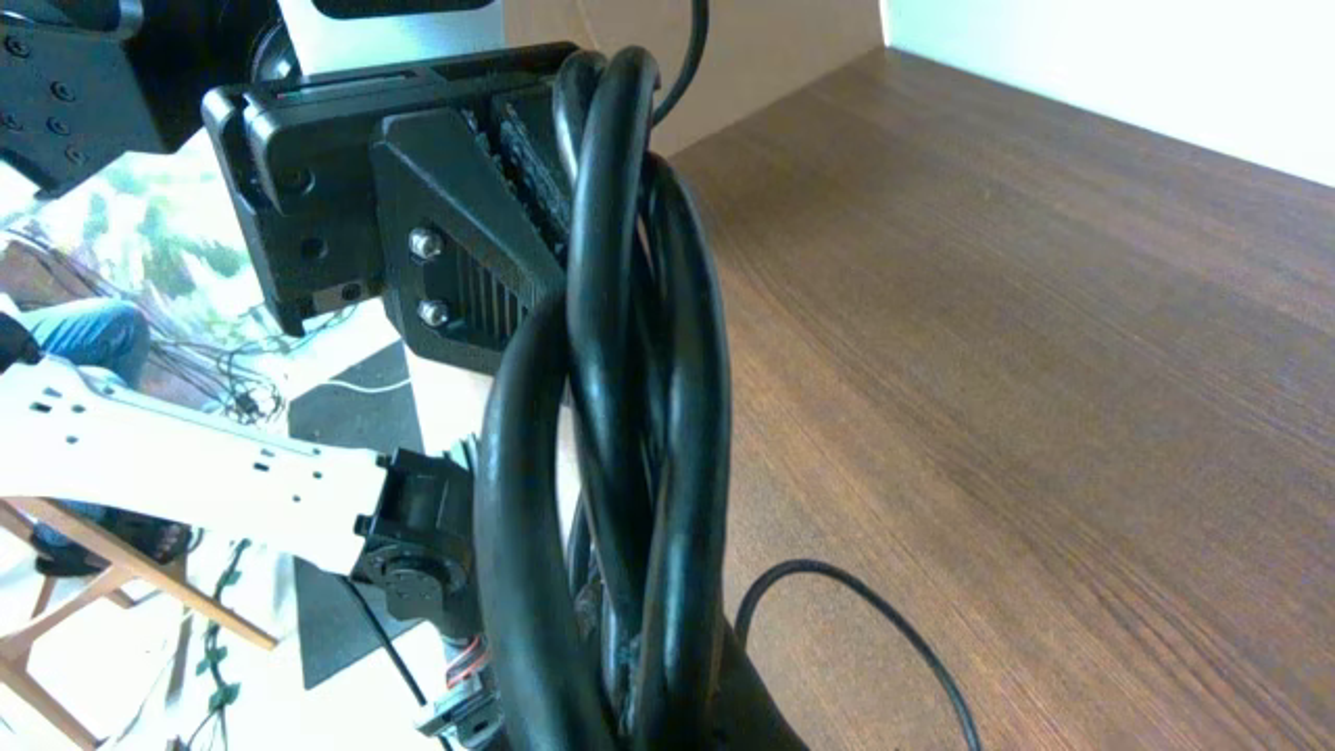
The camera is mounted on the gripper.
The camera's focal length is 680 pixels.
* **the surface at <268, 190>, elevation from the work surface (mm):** 406
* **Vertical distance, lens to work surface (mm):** 452
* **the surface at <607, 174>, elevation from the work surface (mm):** 413
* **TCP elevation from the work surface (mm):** 365
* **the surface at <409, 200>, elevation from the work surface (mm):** 394
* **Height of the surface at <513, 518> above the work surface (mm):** 401
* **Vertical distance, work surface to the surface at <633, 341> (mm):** 400
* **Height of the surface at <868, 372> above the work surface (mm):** 0
